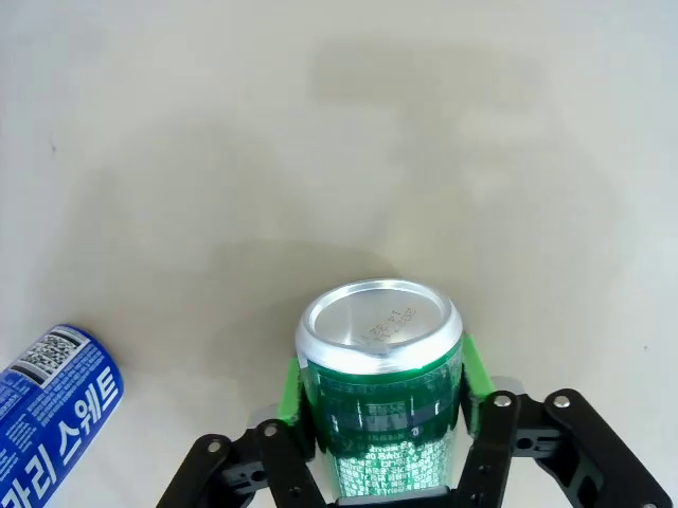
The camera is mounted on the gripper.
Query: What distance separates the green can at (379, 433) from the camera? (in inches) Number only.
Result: 4.1
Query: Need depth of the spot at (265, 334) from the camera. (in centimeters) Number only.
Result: 15.0
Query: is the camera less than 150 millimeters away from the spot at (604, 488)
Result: Yes
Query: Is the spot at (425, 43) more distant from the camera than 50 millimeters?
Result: Yes
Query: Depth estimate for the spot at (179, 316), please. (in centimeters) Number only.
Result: 14.9
